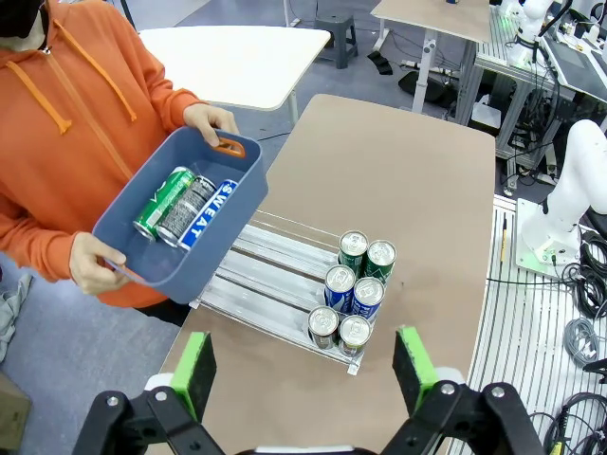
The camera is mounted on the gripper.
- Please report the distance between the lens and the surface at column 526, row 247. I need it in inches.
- 33.6 inches
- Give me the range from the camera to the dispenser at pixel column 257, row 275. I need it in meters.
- 0.731 meters
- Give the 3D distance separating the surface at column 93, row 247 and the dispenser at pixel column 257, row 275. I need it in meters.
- 0.363 meters
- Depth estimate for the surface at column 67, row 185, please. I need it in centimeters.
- 48.2 centimeters
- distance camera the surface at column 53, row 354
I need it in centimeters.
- 149.9 centimeters
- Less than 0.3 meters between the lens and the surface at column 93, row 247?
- No
